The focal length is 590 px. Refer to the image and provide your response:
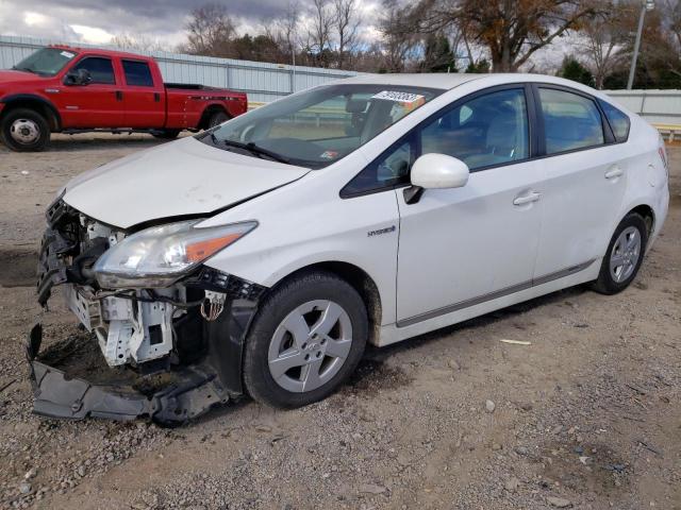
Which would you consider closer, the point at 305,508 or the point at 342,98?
the point at 305,508

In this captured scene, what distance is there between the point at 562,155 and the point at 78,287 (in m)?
3.05

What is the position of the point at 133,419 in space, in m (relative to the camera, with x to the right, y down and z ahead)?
(-0.92, 0.73, 2.59)

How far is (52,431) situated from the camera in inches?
107

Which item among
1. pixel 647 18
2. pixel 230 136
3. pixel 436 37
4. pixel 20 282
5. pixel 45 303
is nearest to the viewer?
pixel 45 303

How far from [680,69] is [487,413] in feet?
170

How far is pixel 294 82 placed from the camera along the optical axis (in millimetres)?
23109

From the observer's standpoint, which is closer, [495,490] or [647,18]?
[495,490]

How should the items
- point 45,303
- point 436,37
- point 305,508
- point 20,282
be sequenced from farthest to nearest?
point 436,37 → point 20,282 → point 45,303 → point 305,508

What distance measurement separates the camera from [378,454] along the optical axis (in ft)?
8.88

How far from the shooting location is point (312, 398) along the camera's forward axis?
3014 millimetres

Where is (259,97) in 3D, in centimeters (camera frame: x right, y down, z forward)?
(-306, -593, 2200)

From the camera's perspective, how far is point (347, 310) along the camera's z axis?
2.97m

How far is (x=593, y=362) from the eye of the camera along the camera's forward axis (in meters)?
3.66

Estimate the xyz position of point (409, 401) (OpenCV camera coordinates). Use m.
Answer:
(0.37, 0.79, 3.15)

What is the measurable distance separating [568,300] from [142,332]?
3.39 m

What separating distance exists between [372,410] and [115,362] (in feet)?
4.22

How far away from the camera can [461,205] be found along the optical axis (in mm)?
3268

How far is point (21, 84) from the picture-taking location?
1045cm

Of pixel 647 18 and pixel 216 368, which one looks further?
pixel 647 18

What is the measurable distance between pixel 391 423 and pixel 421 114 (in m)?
1.66

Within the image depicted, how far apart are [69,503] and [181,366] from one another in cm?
73

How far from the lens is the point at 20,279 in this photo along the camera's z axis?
4.61 meters
